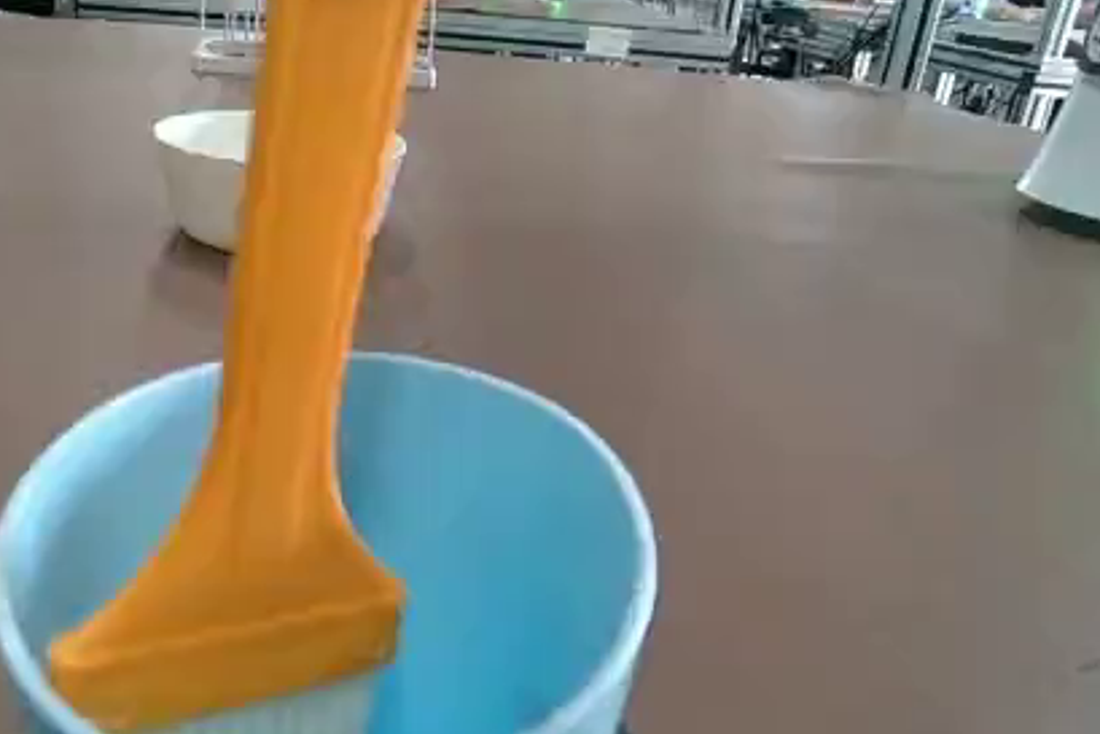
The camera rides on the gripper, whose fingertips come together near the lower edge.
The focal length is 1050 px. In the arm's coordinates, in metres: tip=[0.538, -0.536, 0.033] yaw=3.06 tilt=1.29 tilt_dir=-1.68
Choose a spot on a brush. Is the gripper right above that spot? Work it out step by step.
Brush: at (291, 393)
Going straight down, the gripper lands at: (344, 716)
Gap right in the picture ~ -0.006 m
Gap up in the picture ~ -0.034 m (measured parallel to the ground, though from here the point appears above the landing spot)
Picture right, in the arm's axes = (cos(yaw), sin(yaw)) = (cos(3.06), sin(3.06)) = (-0.997, 0.082)
Picture up, in the arm's axes = (-sin(yaw), cos(yaw)) = (-0.082, -0.997)
Move = gap right * picture right + gap up * picture up = -0.006 * (-0.997, 0.082) + (-0.034) * (-0.082, -0.997) = (0.009, 0.033) m
New position = tip + move = (0.538, -0.536) + (0.009, 0.033) = (0.547, -0.503) m
Distance to move = sqrt(0.009**2 + 0.033**2) = 0.034 m
Lined up (within 0.02 m)? 0.034 >= 0.02, so no
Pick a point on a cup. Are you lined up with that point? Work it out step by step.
Cup: at (463, 619)
Going straight down, the gripper lands at: (344, 716)
Gap right in the picture ~ 0.016 m
Gap up in the picture ~ -0.007 m (measured parallel to the ground, though from here the point appears above the landing spot)
Picture right, in the arm's axes = (cos(yaw), sin(yaw)) = (cos(3.06), sin(3.06)) = (-0.997, 0.082)
Picture up, in the arm's axes = (-sin(yaw), cos(yaw)) = (-0.082, -0.997)
Move = gap right * picture right + gap up * picture up = 0.016 * (-0.997, 0.082) + (-0.007) * (-0.082, -0.997) = (-0.015, 0.008) m
New position = tip + move = (0.538, -0.536) + (-0.015, 0.008) = (0.523, -0.528) m
Distance to move = sqrt((-0.015)**2 + 0.008**2) = 0.017 m
Lined up (within 0.02 m)? 0.017 < 0.02, so yes
